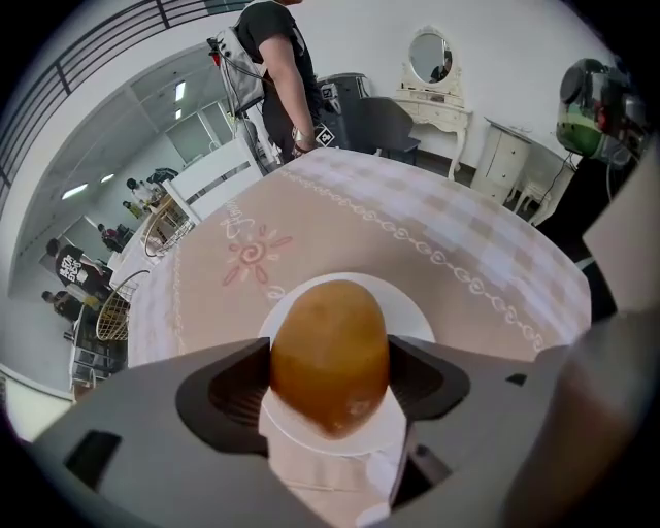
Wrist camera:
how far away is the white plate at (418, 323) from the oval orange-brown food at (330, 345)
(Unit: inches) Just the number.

3.5

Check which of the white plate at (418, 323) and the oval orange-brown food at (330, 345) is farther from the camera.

white plate

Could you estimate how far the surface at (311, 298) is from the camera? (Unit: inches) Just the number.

3.3

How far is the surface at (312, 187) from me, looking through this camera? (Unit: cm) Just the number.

27.6

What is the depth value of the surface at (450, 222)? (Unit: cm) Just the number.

17.2

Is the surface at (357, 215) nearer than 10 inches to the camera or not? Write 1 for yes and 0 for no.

1

